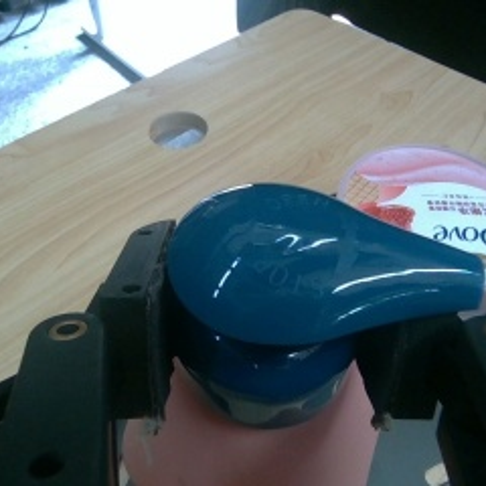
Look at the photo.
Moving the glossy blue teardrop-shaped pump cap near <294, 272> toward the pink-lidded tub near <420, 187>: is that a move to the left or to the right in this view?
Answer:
right
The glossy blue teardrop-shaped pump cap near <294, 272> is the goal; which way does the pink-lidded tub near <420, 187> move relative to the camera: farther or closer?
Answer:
closer
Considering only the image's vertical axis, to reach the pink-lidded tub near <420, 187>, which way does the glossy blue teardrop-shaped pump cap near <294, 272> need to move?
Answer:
up
